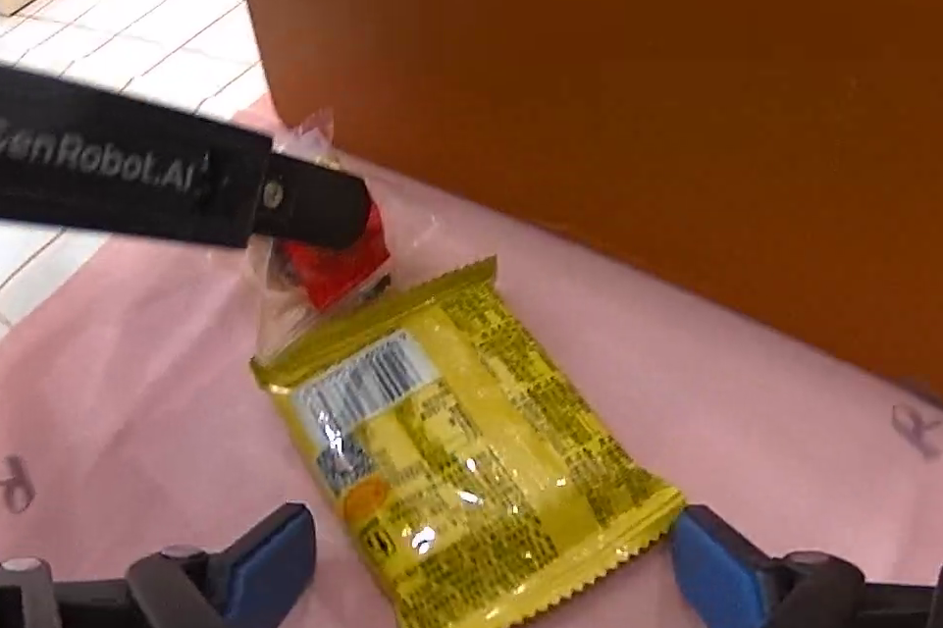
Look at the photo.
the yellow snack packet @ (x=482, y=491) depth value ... 13.9 cm
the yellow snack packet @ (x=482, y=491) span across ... 5.6 cm
